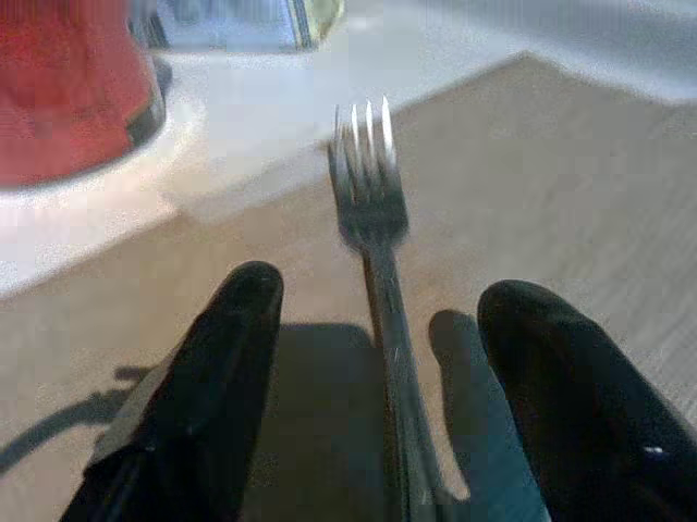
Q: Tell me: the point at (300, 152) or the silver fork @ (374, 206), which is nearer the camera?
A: The silver fork @ (374, 206).
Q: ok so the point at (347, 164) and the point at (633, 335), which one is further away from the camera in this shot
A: The point at (347, 164).
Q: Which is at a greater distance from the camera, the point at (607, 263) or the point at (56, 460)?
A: The point at (607, 263).
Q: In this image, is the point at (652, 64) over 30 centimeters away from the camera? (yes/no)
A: No.
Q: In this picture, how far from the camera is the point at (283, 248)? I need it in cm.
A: 15.7 centimeters.
